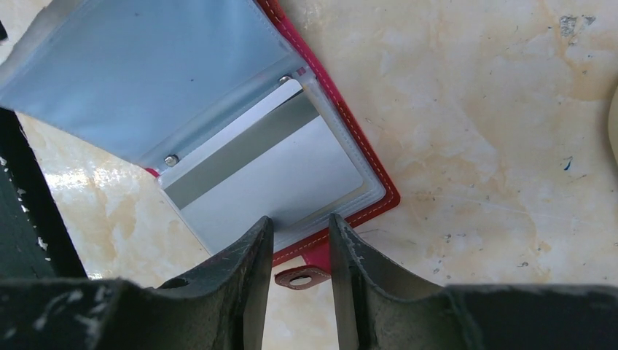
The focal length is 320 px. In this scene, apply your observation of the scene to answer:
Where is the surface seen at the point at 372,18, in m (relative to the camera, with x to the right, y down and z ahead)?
(0.026, -0.066, 0.130)

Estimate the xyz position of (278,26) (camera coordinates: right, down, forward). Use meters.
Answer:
(-0.013, -0.063, 0.132)

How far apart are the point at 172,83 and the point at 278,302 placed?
0.440ft

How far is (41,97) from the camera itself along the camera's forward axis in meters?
0.11

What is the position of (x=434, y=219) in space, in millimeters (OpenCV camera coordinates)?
(63, 21, 157)

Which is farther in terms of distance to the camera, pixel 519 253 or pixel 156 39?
pixel 519 253

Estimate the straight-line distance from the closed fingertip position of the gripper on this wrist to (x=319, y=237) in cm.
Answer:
1.4

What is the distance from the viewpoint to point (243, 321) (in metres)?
0.08

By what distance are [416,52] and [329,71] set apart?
3.7 cm

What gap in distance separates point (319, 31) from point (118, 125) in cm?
9.5

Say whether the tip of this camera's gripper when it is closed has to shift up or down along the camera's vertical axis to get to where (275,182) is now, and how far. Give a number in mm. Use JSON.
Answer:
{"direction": "up", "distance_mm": 18}

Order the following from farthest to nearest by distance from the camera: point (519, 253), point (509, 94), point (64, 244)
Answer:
point (64, 244) → point (519, 253) → point (509, 94)

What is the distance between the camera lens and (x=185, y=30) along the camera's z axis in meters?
0.12

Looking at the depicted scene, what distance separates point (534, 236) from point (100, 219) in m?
0.24

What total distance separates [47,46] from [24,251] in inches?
6.46

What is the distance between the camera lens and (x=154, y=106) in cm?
13.2

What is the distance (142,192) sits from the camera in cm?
17.4

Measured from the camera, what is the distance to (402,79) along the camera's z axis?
0.447ft

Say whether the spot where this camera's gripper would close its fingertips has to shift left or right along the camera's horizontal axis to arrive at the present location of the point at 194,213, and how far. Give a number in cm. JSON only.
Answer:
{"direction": "left", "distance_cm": 5.2}

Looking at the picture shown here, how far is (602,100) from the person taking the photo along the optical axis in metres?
0.13

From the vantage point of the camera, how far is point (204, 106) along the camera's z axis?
0.14 m

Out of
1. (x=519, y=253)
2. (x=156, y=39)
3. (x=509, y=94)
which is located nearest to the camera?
(x=156, y=39)

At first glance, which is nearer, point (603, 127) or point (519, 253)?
point (603, 127)

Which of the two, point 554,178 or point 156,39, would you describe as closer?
point 156,39

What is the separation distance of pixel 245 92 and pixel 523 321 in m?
0.13

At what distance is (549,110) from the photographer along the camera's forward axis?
0.435ft

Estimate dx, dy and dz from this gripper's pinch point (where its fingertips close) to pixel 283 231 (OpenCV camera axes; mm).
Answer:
(-8, 5, 2)
